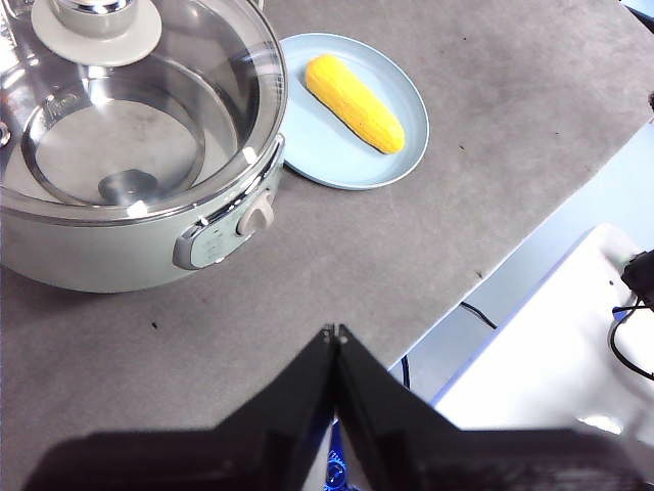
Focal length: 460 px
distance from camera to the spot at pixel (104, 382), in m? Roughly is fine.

0.35

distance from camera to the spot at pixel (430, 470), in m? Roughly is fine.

0.05

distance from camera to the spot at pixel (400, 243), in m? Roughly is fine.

0.47

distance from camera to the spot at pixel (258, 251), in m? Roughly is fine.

0.42

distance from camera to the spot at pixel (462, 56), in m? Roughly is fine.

0.61

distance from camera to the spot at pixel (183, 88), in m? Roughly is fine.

0.41

